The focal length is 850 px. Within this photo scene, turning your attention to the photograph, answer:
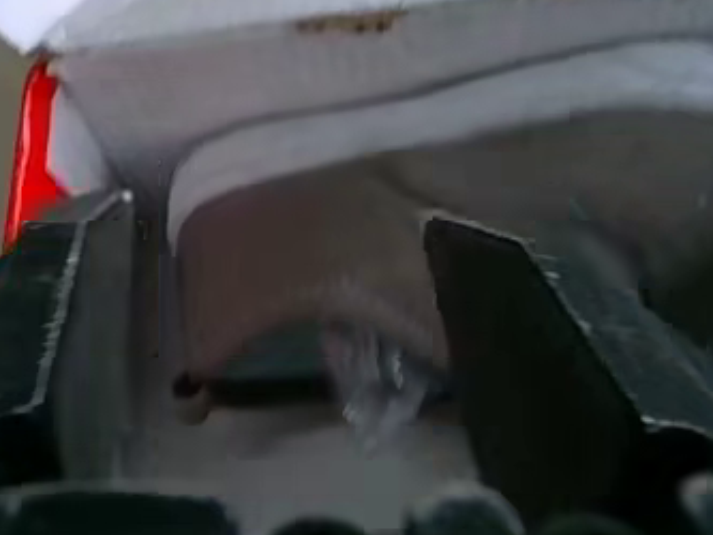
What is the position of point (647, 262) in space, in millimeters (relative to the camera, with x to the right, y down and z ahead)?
(54, -2, 171)

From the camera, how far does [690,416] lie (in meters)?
0.069

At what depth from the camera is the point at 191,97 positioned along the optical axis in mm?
175

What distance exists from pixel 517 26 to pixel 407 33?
0.021m

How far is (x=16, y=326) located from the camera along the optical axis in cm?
6.7

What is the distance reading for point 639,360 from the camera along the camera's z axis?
73mm

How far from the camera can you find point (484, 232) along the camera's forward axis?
0.101m

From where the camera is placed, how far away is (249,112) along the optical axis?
0.587ft

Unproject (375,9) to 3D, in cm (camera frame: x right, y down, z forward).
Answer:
(0.4, -5.0, 16.1)

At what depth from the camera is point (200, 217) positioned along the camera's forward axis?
181mm

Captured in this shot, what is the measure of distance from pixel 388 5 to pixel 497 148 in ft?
0.115

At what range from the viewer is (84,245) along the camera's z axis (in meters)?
0.080

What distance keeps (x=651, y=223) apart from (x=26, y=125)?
11.9 cm

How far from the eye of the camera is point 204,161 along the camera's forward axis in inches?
7.12

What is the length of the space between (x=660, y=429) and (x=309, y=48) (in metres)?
0.117

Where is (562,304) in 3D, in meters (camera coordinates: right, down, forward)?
(0.018, 0.003, 0.079)
